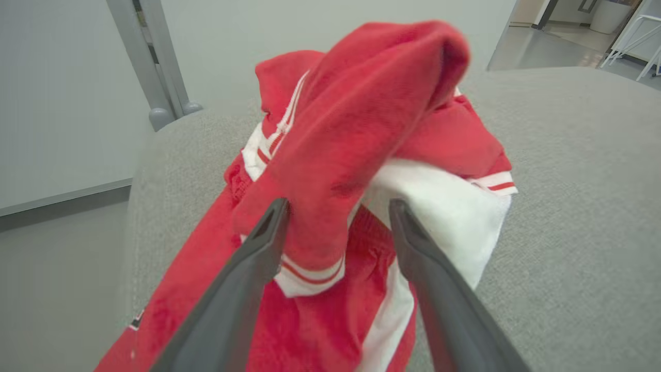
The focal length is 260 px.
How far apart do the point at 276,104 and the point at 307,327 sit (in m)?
0.123

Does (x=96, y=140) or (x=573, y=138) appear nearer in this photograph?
(x=573, y=138)

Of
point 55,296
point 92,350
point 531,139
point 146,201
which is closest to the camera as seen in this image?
point 146,201

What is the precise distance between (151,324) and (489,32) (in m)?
1.052

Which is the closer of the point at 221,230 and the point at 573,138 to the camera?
the point at 221,230

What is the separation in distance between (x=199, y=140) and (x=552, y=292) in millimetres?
319

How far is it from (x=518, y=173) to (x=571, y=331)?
5.56 inches

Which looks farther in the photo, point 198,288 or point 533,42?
point 533,42

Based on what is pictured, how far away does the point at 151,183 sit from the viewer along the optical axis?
0.235m

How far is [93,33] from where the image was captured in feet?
1.327

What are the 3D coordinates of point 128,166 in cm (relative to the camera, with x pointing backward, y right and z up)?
(-57.0, -46.3, 4.0)

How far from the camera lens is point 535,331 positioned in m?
0.139

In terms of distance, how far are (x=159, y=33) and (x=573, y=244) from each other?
645 mm

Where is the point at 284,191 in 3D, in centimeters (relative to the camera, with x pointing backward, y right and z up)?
(-10.4, -1.9, -0.3)

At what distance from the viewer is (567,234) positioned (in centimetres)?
18.9

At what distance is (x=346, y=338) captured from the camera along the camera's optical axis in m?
0.120

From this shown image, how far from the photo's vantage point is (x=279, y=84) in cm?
15.5

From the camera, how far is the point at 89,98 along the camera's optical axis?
0.458m

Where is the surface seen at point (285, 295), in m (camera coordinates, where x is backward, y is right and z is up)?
(-0.130, -0.023, -0.058)

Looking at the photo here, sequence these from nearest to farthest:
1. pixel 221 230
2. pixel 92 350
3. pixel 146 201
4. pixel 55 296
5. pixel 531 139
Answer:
pixel 221 230 → pixel 146 201 → pixel 531 139 → pixel 92 350 → pixel 55 296

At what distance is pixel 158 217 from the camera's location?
20.3 cm

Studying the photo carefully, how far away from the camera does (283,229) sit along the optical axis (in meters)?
0.094

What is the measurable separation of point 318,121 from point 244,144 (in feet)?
0.607
